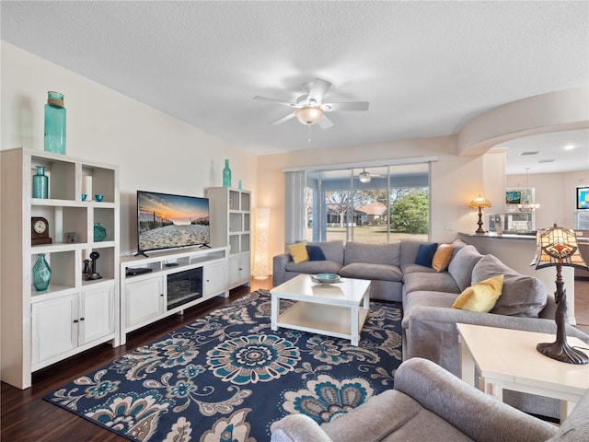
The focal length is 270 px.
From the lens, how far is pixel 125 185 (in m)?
3.13

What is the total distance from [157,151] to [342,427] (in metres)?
3.63

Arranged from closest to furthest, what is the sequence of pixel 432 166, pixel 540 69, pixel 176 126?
pixel 540 69, pixel 176 126, pixel 432 166

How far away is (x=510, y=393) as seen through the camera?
1.64 meters

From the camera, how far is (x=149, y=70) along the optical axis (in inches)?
99.8

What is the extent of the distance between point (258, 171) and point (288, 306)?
327 centimetres

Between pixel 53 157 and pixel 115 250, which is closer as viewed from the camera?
pixel 53 157

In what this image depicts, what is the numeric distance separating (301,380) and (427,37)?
2.77m

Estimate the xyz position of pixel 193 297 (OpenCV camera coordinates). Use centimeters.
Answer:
(-130, 100, 348)

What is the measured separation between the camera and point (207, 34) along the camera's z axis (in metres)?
2.04

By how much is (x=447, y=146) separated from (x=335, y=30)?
11.4 ft

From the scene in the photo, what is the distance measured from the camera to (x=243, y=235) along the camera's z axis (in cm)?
484

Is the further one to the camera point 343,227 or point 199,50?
point 343,227

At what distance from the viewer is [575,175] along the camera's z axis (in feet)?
24.0

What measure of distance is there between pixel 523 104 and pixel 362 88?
6.40ft

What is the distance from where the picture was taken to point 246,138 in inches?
184

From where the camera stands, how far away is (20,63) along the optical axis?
2234 mm

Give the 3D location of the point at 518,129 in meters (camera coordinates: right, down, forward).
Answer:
(2.64, -1.08, 3.17)

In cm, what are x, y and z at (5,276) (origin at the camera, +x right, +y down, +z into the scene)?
(-214, 41, 198)

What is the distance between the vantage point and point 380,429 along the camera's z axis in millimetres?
1008

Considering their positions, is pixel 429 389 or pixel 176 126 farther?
pixel 176 126

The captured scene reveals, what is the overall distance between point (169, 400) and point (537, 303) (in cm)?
251

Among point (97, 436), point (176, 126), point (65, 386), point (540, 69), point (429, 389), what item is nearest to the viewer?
point (429, 389)
